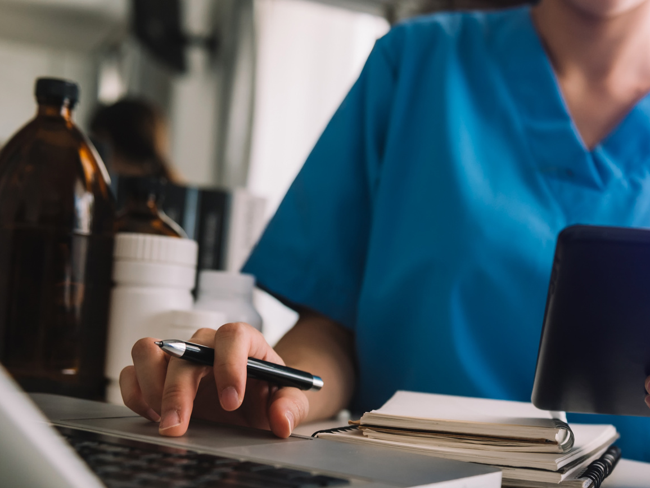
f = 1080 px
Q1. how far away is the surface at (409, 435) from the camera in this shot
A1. 77.0 cm

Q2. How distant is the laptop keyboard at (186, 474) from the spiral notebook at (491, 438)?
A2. 25.4 cm

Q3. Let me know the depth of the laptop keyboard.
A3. 54.8 cm

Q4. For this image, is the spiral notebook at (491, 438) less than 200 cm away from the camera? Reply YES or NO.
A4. YES

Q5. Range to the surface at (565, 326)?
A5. 75.2 cm

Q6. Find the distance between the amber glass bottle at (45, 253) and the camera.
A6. 91.9 cm

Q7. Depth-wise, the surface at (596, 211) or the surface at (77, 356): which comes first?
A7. The surface at (77, 356)

